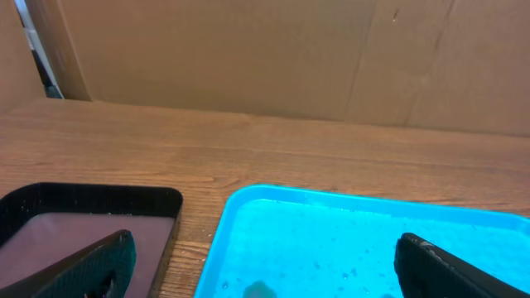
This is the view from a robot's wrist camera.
(1) Suppose you drive the end effector forward by 300mm. Would you still come up short of the tray @ (304,243)? Return a boolean.
Solution: False
(2) how far left-right is the tray @ (304,243) relative to the hand
Answer in mm. Positive means left.
Solution: -43
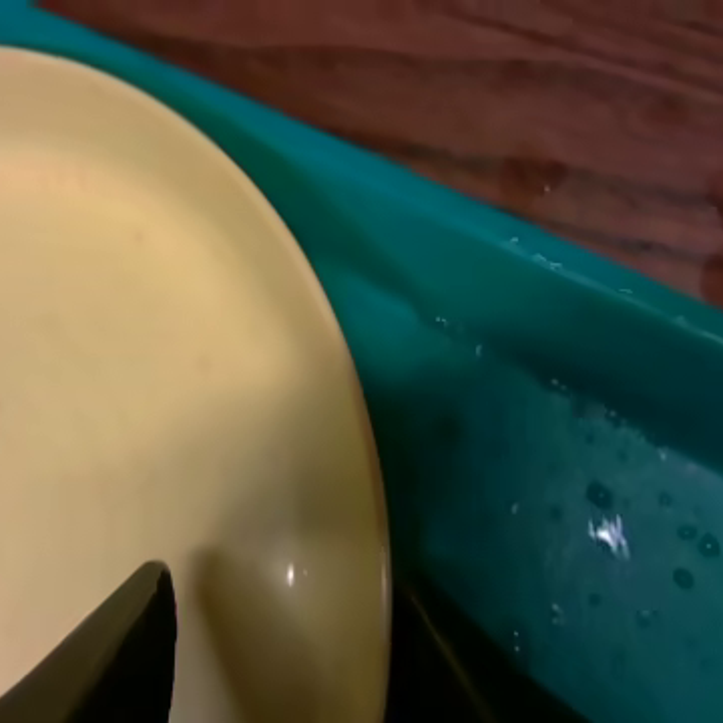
(3) how far left-right is the tray @ (655,489) relative to the hand
Answer in mm. Positive means left.
Solution: -56
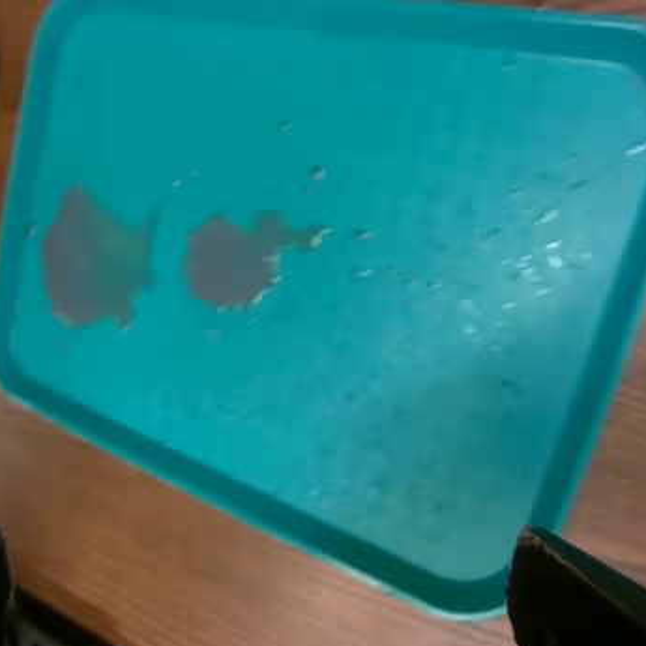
(4) how far left-right is the tray @ (425,158) relative to the hand
Answer in mm. Positive means left.
Solution: -88
